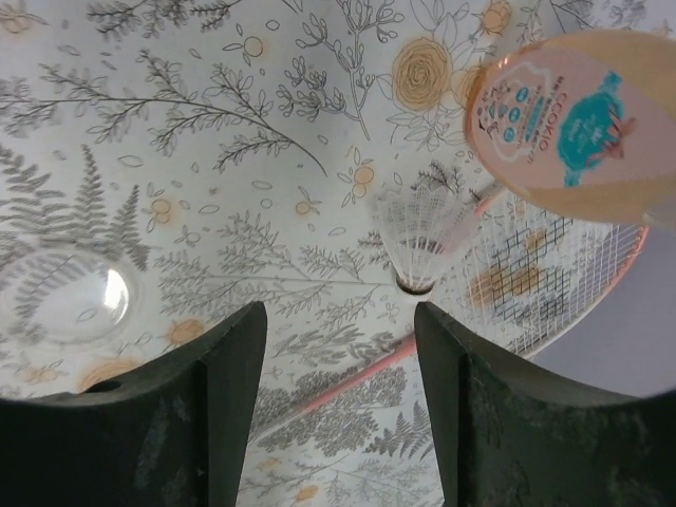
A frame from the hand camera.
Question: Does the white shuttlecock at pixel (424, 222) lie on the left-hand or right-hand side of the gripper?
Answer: Right

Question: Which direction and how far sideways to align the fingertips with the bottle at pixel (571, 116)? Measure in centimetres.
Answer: Right: 10.9 centimetres

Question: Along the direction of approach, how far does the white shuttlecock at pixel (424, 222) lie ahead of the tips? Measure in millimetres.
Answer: ~122 millimetres

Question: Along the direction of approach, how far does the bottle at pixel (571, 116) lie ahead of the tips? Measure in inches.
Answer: ~3.6 inches

